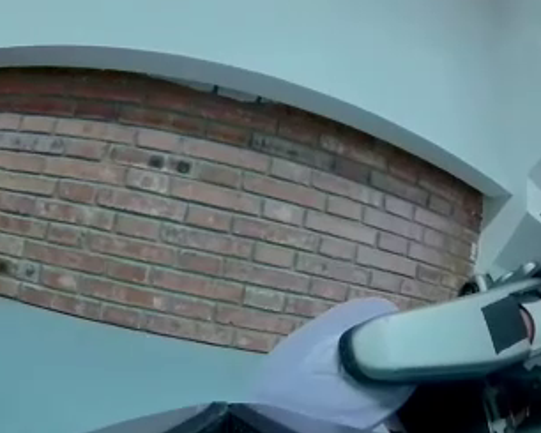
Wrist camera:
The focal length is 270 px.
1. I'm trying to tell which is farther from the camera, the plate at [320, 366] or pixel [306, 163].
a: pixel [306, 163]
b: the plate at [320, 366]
a
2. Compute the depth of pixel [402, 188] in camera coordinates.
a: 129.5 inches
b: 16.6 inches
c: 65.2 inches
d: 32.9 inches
d
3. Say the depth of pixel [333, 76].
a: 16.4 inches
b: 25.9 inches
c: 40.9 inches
b
